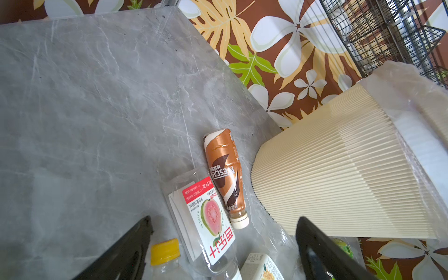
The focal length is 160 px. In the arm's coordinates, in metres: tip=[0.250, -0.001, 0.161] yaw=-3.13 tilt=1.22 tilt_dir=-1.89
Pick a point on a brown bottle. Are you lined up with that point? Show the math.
Brown bottle: pixel (221, 154)
Spot straight below the gripper: (138, 242)
Error right in the picture ≈ 0.084 m
Error up in the picture ≈ 0.123 m
Picture right, in the arm's axes = (cos(yaw), sin(yaw)) = (cos(-3.13), sin(-3.13)) = (-1.000, -0.012)
Picture up, in the arm's axes = (-sin(yaw), cos(yaw)) = (0.012, -1.000)
Move = error right × picture right + error up × picture up = 0.084 × (-1.000, -0.012) + 0.123 × (0.012, -1.000) = (-0.083, -0.124) m
Goal = tip + move = (0.250, -0.001) + (-0.083, -0.124) = (0.167, -0.125) m
Distance to move = √((-0.083)² + (-0.124)²) = 0.149 m
Lined up (within 0.02 m)? 0.149 ≥ 0.02, so no
